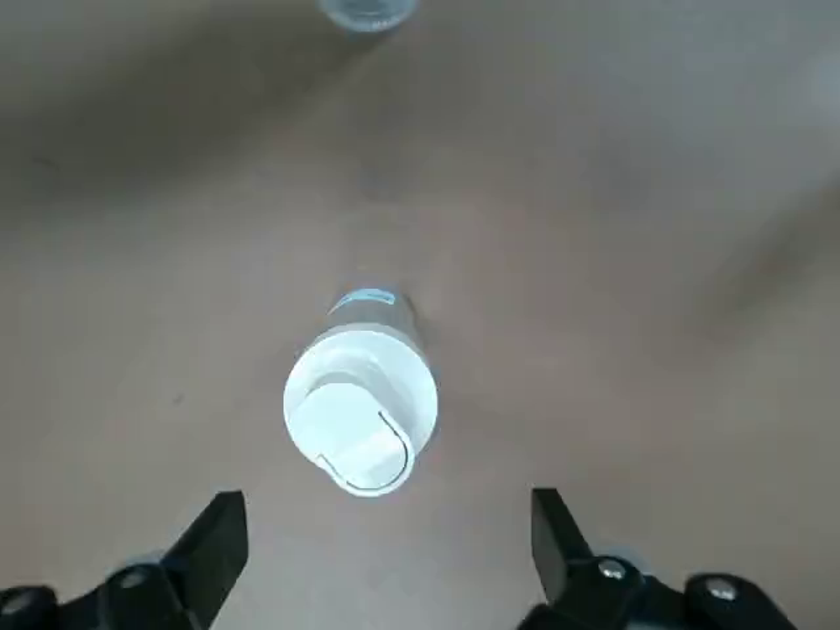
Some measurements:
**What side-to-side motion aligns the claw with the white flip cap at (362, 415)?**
left: 1 cm

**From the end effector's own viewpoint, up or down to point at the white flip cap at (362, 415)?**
up

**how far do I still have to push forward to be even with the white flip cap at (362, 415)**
~1 cm

